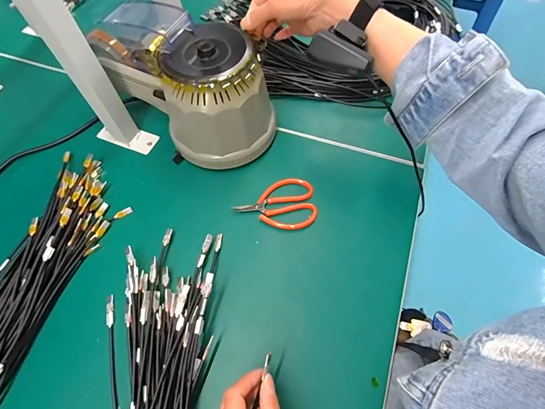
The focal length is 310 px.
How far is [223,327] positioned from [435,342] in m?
0.299

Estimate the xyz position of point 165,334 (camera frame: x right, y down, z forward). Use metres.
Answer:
(-0.120, 0.145, 0.343)

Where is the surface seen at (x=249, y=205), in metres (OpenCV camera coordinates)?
(-0.032, 0.001, 0.431)

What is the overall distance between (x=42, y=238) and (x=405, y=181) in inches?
19.67

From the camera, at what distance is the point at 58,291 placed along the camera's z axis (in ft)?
1.252

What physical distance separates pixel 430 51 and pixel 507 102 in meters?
0.086

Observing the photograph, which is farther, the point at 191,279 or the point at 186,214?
the point at 186,214

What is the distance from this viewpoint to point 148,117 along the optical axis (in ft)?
1.649

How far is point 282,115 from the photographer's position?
0.531m

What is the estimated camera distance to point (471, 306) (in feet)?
2.090

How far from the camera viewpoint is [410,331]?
0.466 meters

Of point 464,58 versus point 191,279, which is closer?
point 464,58

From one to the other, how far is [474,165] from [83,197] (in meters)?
0.479

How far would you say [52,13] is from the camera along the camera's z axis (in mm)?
315

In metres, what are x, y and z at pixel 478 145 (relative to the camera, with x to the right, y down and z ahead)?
(0.206, -0.059, 0.308)

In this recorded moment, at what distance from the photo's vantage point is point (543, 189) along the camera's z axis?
0.246 meters

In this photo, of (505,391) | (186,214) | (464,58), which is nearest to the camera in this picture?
(505,391)

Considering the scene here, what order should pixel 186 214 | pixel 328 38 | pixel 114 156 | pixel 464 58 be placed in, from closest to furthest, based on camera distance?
pixel 464 58, pixel 328 38, pixel 186 214, pixel 114 156

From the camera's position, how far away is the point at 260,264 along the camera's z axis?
39.9 cm

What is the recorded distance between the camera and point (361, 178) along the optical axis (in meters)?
0.458

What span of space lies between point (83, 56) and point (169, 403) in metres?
0.399

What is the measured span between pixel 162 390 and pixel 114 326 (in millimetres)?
101
